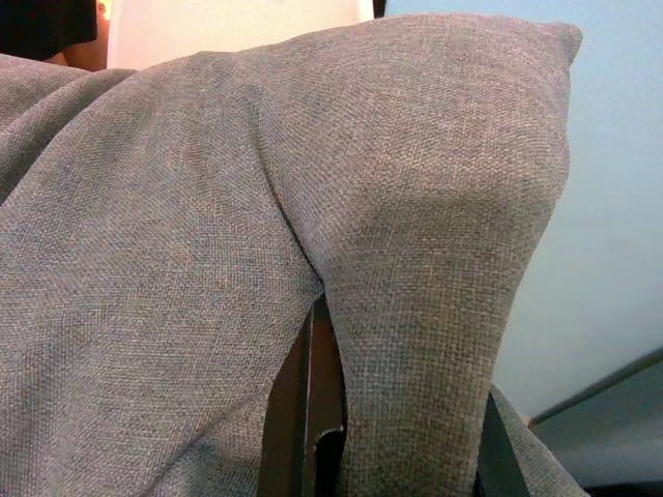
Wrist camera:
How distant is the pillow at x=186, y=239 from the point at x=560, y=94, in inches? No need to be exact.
4
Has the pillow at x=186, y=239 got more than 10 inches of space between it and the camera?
No
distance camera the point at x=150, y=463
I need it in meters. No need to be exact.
0.08
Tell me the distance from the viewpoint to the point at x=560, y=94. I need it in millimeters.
98
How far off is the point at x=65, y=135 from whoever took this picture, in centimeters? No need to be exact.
12
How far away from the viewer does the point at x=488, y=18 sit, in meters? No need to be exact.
0.11
